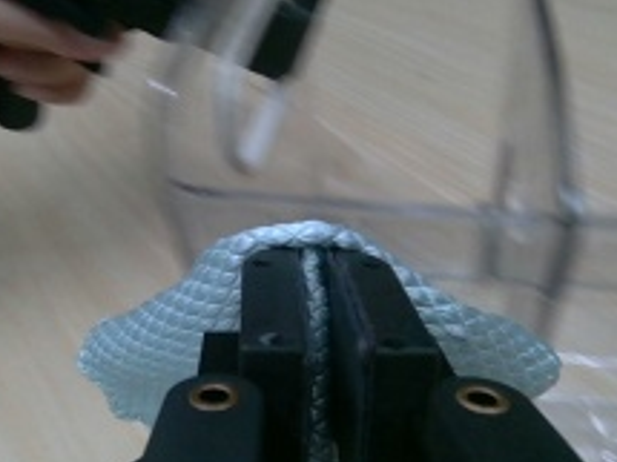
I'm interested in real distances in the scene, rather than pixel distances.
Input: What is the Euclidean distance between the spot at (440, 368) and the spot at (58, 406)?
Output: Approx. 208 millimetres
Input: What is the Euclidean distance between the spot at (334, 357) and the spot at (391, 73)?
Output: Approx. 350 millimetres
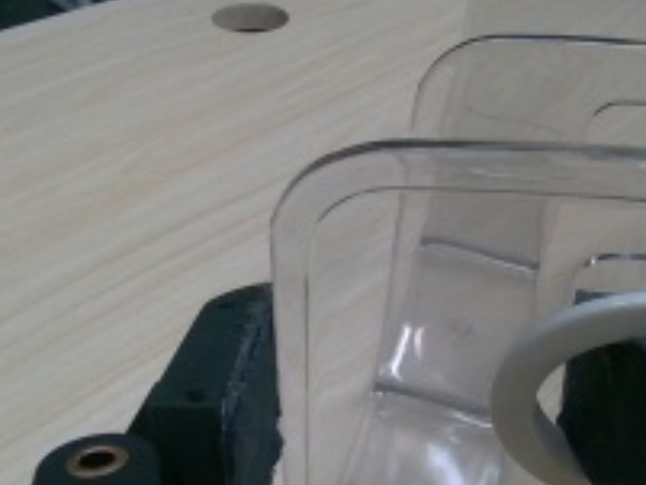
Input: What is the Euclidean distance between the spot at (53, 203) and the spot at (515, 390)?
Output: Approx. 264 millimetres
Input: What is the Euclidean distance between the spot at (605, 303) and the spot at (326, 11)?
Output: Approx. 428 millimetres
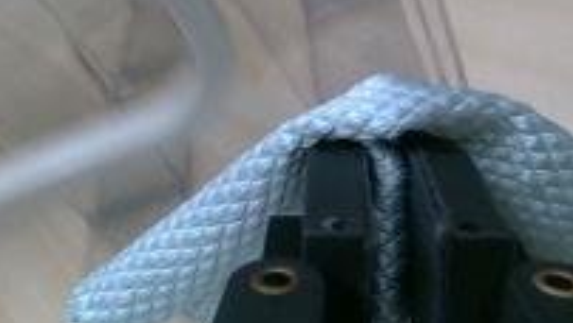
Input: What is the Euclidean distance between the spot at (492, 111) and the quilted cloth at (546, 182)?
Output: Approx. 14 millimetres
Input: What is the Euclidean distance between the spot at (361, 66) and the spot at (60, 134)?
Output: Approx. 145 millimetres
